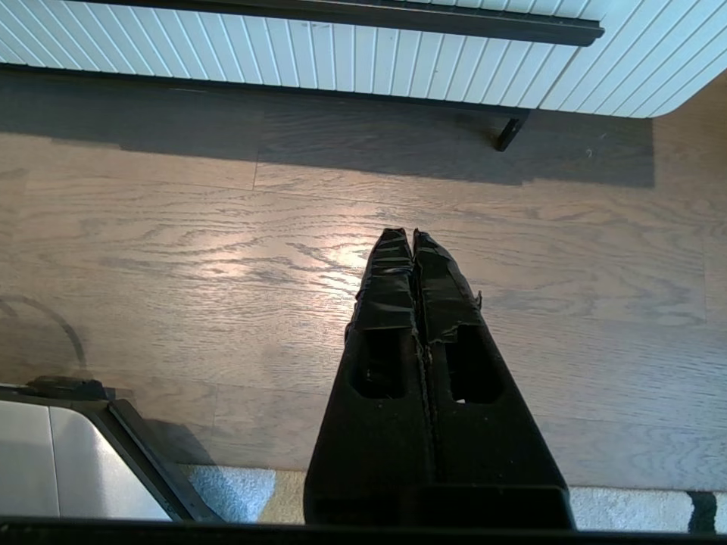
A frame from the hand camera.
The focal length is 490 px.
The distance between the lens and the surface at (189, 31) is 47.1 cm.
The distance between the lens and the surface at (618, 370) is 62.2 cm.
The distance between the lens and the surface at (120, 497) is 35.7 cm.
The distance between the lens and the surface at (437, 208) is 65.7 cm.
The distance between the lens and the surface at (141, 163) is 65.9 cm.
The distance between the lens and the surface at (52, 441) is 36.3 cm.
